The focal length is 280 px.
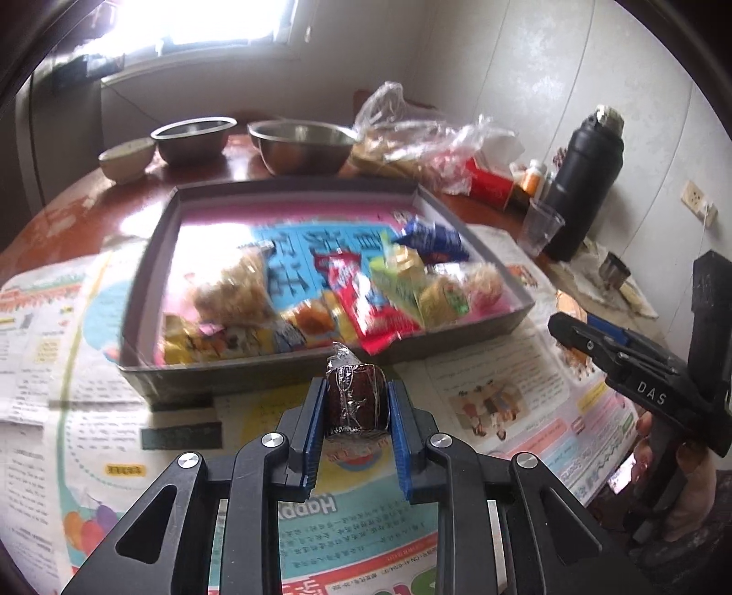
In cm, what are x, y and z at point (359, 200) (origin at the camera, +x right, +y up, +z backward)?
(-0.1, 13.9, -32.9)

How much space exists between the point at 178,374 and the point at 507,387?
0.731 feet

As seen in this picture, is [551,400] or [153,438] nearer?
[153,438]

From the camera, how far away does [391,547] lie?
4.30 inches

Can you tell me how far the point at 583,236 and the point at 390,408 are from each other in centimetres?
48.8

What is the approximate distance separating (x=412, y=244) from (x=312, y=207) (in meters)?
0.13

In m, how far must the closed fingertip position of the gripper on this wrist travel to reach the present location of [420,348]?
0.06

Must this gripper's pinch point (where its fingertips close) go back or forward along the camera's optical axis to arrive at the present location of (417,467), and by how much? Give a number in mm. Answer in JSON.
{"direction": "back", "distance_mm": 60}

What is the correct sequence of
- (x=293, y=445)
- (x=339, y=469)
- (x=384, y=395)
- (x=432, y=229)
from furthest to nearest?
(x=432, y=229)
(x=339, y=469)
(x=384, y=395)
(x=293, y=445)

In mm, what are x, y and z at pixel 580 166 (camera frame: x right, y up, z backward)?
(343, 230, -295)

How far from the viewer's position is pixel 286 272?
8.66 inches

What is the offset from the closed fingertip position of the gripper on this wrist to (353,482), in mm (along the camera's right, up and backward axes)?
(-3, -56, -2)

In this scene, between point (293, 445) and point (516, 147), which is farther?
point (516, 147)

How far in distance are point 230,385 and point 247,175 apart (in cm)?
35.8

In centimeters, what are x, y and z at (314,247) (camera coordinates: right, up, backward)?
(-4.2, 6.0, -25.0)

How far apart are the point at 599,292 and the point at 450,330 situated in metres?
0.41

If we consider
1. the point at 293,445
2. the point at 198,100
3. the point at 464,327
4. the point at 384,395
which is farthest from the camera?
the point at 198,100

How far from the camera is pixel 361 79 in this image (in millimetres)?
1030

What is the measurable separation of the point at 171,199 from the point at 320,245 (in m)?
0.16

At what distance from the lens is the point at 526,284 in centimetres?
31.0

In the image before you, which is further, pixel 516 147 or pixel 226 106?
pixel 226 106

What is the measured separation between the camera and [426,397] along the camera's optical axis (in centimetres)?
17.9

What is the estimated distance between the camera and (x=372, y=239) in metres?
0.28

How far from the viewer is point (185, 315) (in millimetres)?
136

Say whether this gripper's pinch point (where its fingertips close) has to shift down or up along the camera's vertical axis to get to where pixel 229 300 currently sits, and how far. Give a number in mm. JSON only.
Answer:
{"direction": "up", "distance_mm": 41}

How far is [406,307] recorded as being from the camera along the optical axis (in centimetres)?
19.6

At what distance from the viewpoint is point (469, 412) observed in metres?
0.18
